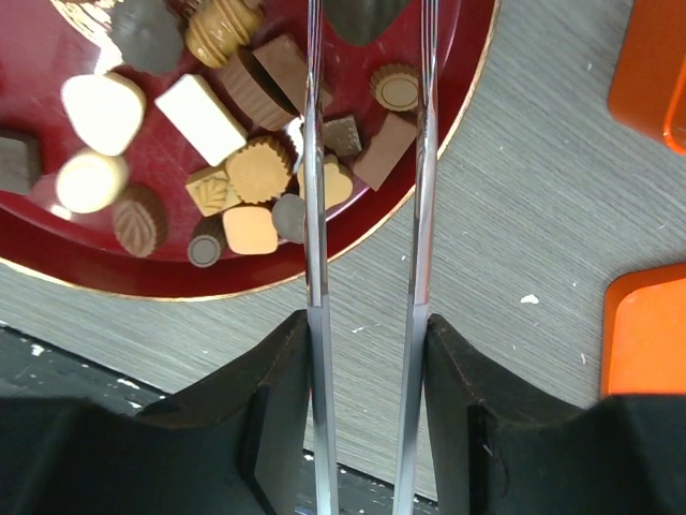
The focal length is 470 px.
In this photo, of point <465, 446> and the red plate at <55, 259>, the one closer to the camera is point <465, 446>.
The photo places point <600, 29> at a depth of 20.0 cm.
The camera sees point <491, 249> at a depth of 25.8 cm.
